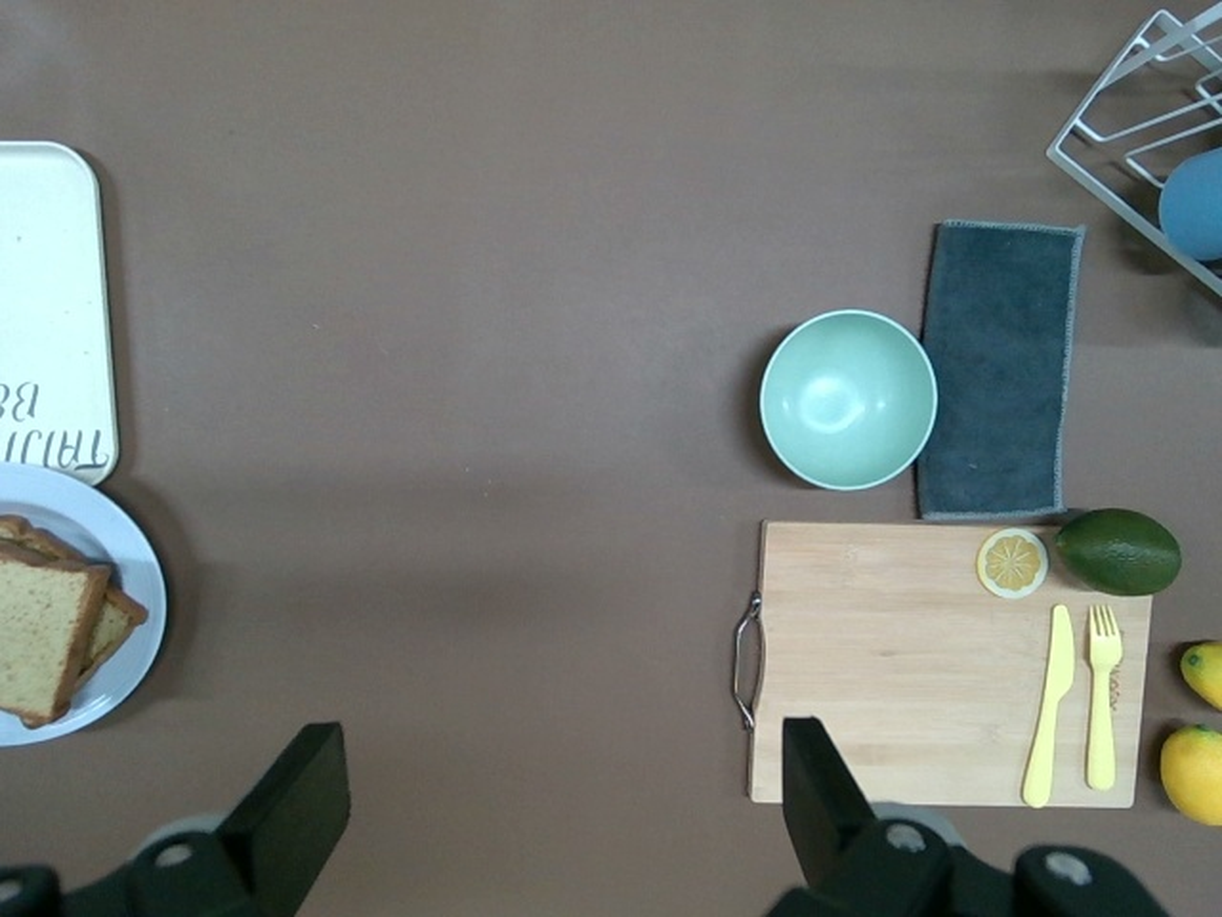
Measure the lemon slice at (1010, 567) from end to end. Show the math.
Physical size ≈ 5.7 cm
Endpoints: (997, 594), (1028, 531)
Size in pixels = √((1028 − 997)² + (594 − 531)²) = 70 px
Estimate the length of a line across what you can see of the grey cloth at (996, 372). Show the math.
Physical size ≈ 23.9 cm
Endpoints: (985, 519), (1008, 223)
Size in pixels = √((1008 − 985)² + (519 − 223)²) = 297 px
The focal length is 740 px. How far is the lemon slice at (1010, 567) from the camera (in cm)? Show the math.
Depth = focal length × physical size ÷ size in pixels = 740 × 5.7 ÷ 70 = 60.3 cm
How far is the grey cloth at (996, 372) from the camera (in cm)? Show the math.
Depth = focal length × physical size ÷ size in pixels = 740 × 23.9 ÷ 297 = 59.5 cm
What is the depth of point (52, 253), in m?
0.57
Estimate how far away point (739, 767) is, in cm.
61.8
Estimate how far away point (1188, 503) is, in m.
0.61
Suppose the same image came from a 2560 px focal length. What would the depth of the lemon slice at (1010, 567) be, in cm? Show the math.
Depth = focal length × physical size ÷ size in pixels = 2560 × 5.7 ÷ 70 = 208.5 cm
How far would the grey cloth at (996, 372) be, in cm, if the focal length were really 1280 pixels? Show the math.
Depth = focal length × physical size ÷ size in pixels = 1280 × 23.9 ÷ 297 = 103.0 cm
